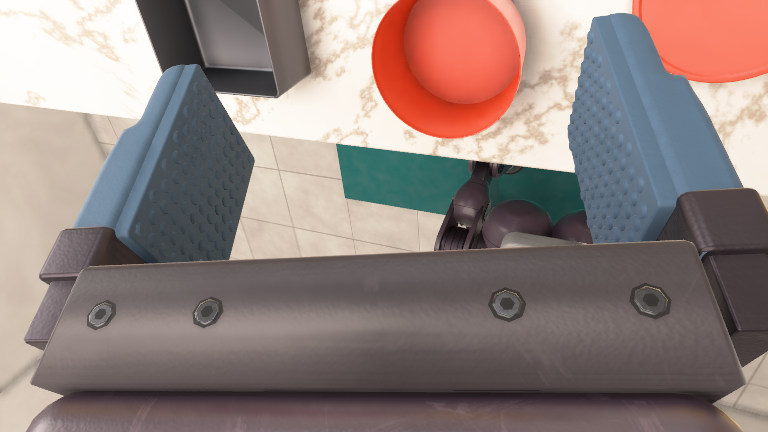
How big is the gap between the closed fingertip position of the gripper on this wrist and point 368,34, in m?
0.432

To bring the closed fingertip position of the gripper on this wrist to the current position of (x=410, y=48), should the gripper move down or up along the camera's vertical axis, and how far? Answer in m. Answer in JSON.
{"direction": "up", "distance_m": 0.151}

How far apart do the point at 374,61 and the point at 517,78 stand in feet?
0.462

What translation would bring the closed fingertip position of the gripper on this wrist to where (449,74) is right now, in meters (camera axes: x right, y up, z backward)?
(0.069, 0.123, -0.385)

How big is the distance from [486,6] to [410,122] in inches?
5.24

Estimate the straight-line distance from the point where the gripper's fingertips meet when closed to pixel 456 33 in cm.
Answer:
39.6

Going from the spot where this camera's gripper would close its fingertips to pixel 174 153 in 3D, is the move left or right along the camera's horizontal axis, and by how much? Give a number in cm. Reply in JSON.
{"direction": "left", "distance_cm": 5.0}

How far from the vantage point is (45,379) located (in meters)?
0.068

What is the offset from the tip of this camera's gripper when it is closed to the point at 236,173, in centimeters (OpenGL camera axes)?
(-4.6, -1.9, -0.9)

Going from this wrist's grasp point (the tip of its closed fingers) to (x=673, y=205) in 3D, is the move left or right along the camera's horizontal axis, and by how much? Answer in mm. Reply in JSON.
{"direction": "right", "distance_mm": 44}

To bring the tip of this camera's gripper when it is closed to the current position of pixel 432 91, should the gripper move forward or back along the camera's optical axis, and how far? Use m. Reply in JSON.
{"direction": "forward", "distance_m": 0.404}

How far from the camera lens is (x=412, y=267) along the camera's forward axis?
0.068 metres

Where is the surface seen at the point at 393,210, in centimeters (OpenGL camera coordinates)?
(3.7, 2.1, -181.7)

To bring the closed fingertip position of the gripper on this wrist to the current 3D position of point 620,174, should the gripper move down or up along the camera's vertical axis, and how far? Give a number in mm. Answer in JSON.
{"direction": "down", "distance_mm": 23}

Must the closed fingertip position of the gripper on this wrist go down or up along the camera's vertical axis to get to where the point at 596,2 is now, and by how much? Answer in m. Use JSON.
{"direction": "up", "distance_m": 0.160}

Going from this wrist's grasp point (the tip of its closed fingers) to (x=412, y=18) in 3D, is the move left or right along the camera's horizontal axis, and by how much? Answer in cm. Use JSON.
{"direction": "right", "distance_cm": 2.7}

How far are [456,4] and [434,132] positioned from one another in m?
0.127

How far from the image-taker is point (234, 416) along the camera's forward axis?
60mm

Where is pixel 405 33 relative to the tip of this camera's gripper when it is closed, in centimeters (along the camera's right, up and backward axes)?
(2.0, 16.5, -37.7)

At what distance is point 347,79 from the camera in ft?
1.864
